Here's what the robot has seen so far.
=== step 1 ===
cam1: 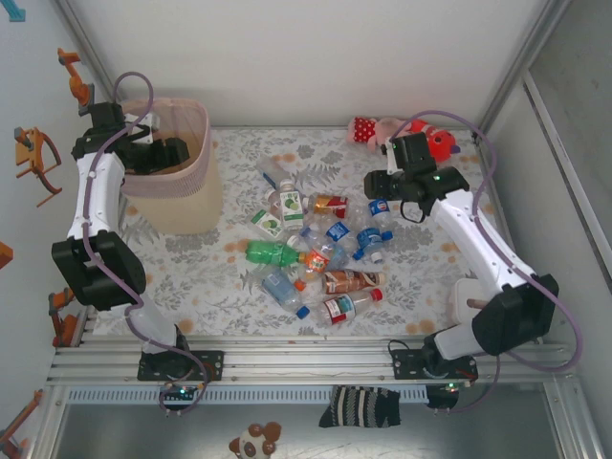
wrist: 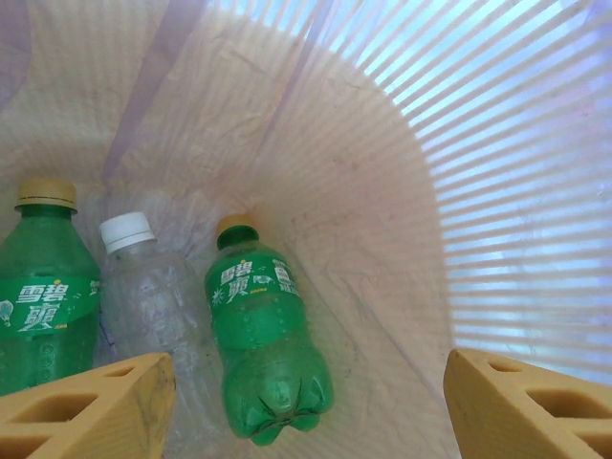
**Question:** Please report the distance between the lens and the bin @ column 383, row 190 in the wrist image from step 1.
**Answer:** about 18.4 cm

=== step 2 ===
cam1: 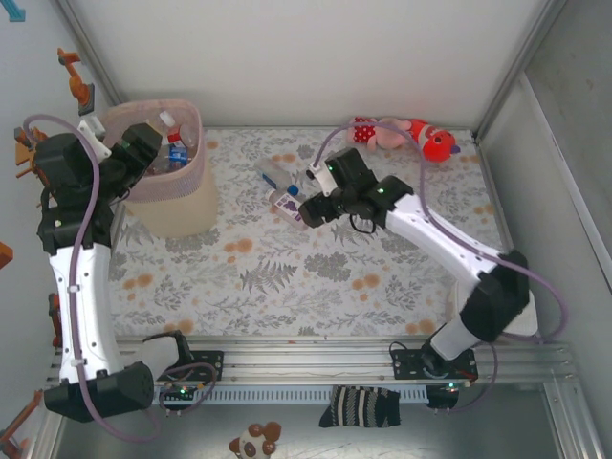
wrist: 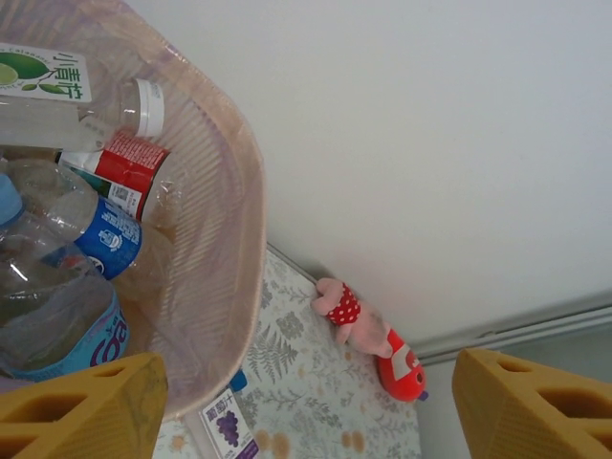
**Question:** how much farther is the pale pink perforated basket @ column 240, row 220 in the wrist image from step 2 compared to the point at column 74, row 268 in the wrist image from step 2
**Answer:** about 7.1 cm

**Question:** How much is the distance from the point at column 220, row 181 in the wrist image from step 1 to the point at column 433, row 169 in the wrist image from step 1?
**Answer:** about 16.2 cm

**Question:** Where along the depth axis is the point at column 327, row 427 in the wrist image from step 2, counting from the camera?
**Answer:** about 67.6 cm

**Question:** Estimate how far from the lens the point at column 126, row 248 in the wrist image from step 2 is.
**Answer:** about 26.2 cm

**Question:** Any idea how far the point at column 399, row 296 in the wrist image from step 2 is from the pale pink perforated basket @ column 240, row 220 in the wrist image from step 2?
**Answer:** about 72.3 cm

